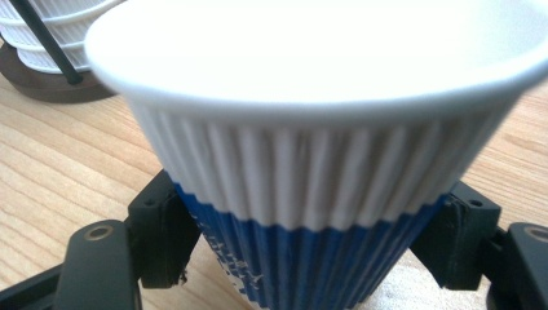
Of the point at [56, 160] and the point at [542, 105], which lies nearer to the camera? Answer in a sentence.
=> From the camera's viewpoint, the closer of the point at [56, 160] and the point at [542, 105] is the point at [56, 160].
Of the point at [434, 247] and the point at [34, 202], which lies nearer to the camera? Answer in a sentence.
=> From the camera's viewpoint, the closer of the point at [434, 247] and the point at [34, 202] is the point at [434, 247].
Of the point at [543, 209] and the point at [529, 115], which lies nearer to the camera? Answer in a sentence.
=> From the camera's viewpoint, the closer of the point at [543, 209] and the point at [529, 115] is the point at [543, 209].
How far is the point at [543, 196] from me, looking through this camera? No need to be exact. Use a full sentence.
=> The distance between the camera and the point at [543, 196] comes out to 14 centimetres.
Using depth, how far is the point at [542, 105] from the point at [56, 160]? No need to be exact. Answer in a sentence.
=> The actual distance between the point at [542, 105] and the point at [56, 160] is close to 29 centimetres.
